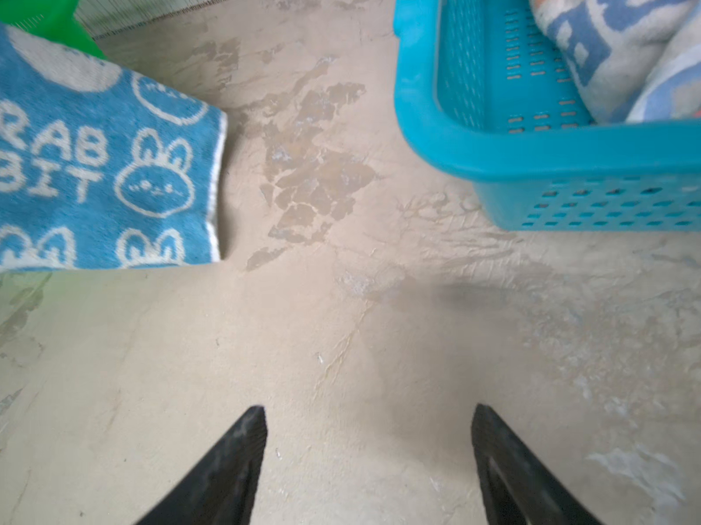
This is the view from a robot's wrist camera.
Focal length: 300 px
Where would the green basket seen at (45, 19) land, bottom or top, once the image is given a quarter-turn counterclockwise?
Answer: bottom
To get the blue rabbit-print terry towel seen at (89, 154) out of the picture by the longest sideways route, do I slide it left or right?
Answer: right
